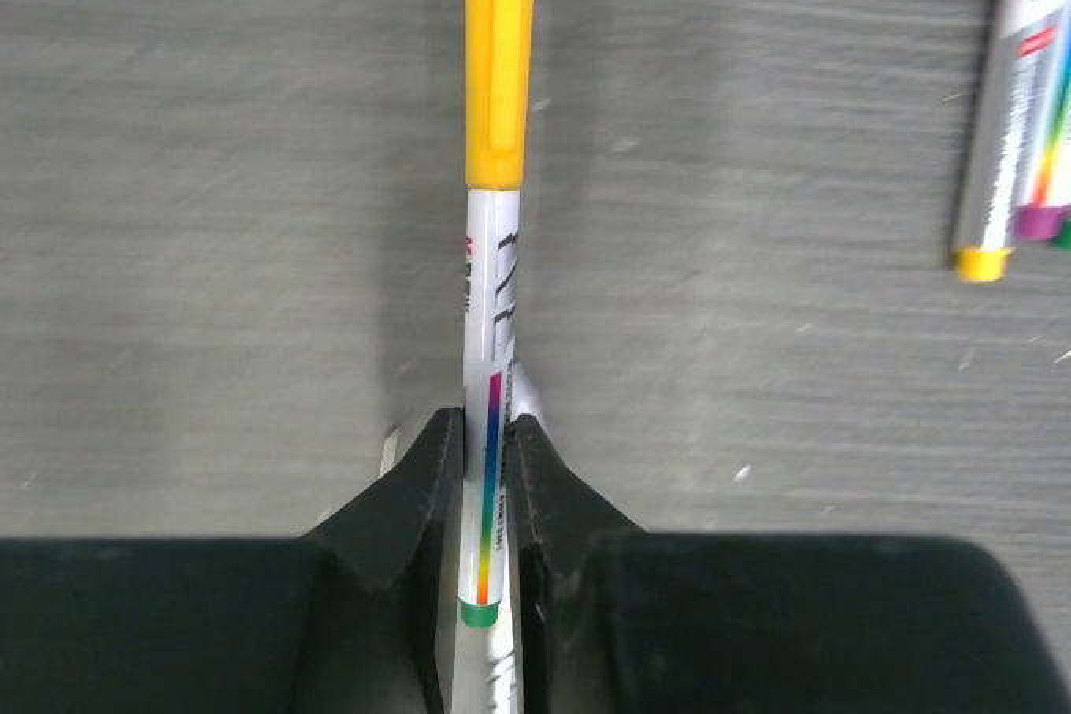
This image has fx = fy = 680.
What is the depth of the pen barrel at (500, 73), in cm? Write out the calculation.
Real size ≈ 1.1 cm
Endpoints: (466, 73), (528, 73)
Size in the image = 528 - 466 = 62 px
Depth = focal length · real size / size in the image = 680 · 1.1 / 62 = 12.1 cm
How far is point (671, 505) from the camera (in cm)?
18.4
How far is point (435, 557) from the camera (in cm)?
8.4
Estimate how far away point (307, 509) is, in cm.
18.5
